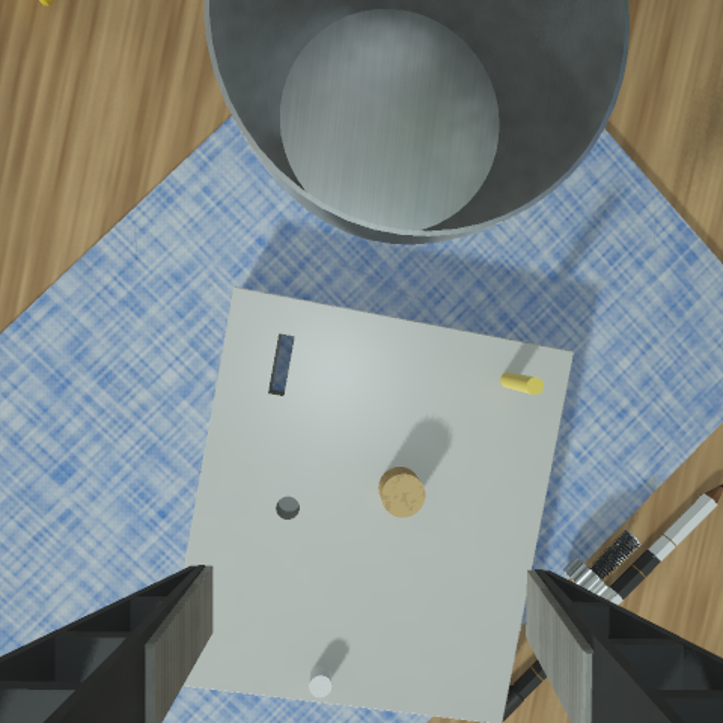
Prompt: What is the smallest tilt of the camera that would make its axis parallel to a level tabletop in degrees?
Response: 85°

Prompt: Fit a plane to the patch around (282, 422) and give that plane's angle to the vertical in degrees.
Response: 90°

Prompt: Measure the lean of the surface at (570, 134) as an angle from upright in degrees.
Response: 7°

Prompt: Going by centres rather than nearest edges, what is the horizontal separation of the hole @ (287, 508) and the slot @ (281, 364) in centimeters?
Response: 5 centimeters

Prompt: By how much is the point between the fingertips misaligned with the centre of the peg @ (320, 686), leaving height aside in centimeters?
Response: 6 centimeters

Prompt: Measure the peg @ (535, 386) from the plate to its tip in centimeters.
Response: 3 centimeters

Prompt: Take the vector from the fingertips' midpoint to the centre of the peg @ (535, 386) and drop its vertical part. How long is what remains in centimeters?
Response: 8 centimeters

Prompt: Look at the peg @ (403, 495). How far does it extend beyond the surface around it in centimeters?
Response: 1 centimeter

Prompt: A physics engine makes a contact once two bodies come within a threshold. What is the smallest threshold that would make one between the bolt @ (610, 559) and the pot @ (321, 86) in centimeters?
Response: 13 centimeters

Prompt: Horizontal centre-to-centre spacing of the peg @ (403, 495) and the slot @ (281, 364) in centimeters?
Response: 6 centimeters

